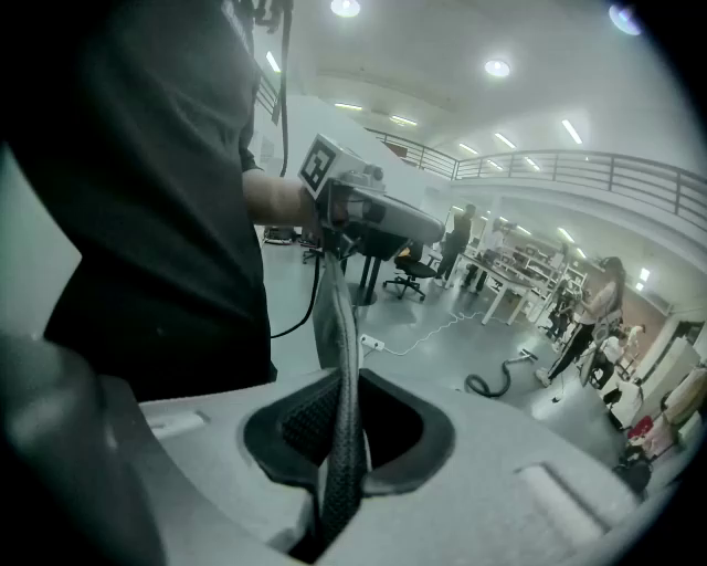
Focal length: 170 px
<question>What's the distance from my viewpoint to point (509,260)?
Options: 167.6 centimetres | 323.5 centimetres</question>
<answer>323.5 centimetres</answer>
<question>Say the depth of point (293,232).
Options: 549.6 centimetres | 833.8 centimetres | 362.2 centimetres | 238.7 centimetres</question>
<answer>362.2 centimetres</answer>
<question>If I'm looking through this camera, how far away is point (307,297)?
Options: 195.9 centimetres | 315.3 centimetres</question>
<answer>195.9 centimetres</answer>
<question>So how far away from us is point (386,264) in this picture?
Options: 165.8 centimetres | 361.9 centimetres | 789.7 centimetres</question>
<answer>361.9 centimetres</answer>
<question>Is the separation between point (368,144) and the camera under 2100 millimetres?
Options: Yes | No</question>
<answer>No</answer>
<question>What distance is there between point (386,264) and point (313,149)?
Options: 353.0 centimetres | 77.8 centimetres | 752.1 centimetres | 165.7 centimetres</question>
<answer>353.0 centimetres</answer>
